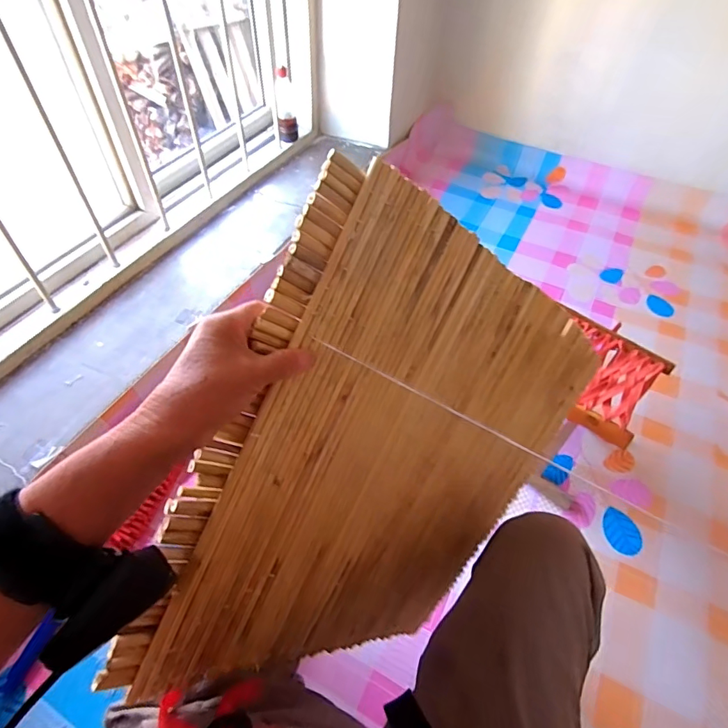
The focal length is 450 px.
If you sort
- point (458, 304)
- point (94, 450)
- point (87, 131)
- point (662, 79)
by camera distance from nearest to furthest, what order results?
point (94, 450)
point (458, 304)
point (87, 131)
point (662, 79)

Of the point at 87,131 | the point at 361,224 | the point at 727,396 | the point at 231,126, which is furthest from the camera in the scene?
the point at 231,126

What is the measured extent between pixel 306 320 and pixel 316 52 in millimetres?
1269

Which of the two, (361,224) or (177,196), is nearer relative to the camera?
(361,224)

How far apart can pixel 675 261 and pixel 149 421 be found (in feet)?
4.980

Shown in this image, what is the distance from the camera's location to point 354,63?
127.6 centimetres

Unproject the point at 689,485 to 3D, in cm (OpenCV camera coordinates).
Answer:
(65.4, 24.5, 90.8)

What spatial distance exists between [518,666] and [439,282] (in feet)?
1.119

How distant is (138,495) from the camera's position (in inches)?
10.70

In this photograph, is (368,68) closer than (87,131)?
No

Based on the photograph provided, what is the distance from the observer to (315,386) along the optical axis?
1.190 feet

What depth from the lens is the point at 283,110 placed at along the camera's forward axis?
4.314 feet

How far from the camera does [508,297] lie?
458mm

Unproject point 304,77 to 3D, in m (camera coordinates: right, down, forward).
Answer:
(-0.172, -0.834, 1.318)

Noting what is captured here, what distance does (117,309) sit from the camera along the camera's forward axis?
1.018m

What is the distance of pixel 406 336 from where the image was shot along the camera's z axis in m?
0.402

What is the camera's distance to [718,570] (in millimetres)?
809

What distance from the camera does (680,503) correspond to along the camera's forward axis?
897mm

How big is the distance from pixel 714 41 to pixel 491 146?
63.5cm

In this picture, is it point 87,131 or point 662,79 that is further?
point 662,79

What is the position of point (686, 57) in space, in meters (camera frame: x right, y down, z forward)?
(0.925, -0.881, 1.300)

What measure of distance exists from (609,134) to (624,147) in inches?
2.60

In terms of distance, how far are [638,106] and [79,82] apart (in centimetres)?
151.6
